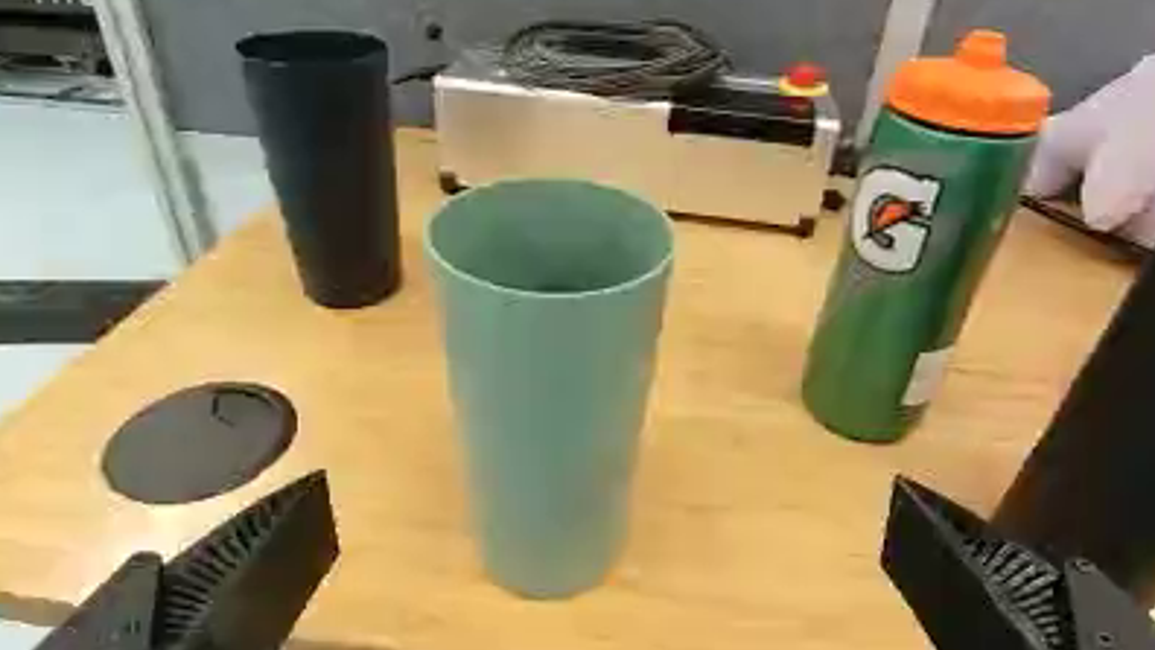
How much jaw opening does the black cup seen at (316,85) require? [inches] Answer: 2.9
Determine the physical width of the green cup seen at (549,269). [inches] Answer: 2.7
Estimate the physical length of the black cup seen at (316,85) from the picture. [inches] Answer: 7.0
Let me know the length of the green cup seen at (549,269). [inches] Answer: 6.9
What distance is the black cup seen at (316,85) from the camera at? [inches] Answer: 15.4
